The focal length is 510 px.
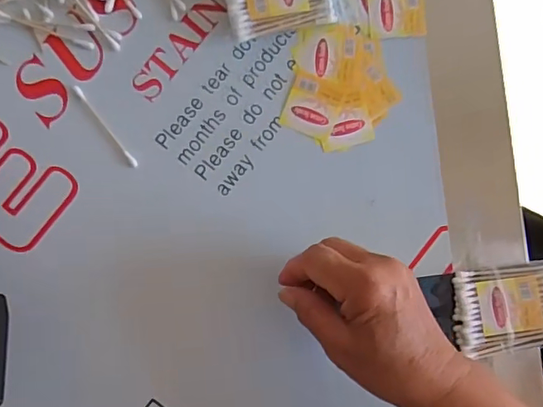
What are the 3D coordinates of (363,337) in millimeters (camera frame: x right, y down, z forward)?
(52, 76, 280)

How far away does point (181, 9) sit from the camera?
0.39m

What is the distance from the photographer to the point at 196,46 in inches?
15.47

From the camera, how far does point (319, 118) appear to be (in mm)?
385

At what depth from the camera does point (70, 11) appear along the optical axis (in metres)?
0.39

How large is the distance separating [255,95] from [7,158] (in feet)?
0.61

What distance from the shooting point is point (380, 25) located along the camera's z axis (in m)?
0.40

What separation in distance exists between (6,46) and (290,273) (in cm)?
26.6

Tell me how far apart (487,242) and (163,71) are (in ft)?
0.89

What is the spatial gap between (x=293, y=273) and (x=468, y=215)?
0.486ft

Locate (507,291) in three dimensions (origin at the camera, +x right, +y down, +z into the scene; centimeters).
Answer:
(17.1, 6.4, 36.4)

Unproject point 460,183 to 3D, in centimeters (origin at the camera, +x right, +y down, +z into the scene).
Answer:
(14.0, -1.3, 38.2)

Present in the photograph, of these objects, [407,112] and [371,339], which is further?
[407,112]

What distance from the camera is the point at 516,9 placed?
36.23 inches

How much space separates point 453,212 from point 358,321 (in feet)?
0.47

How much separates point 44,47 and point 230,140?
15.2 cm

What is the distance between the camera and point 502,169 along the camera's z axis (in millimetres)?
387

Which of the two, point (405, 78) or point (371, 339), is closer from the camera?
point (371, 339)

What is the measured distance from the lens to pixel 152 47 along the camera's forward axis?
391 mm

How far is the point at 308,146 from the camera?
0.38 m
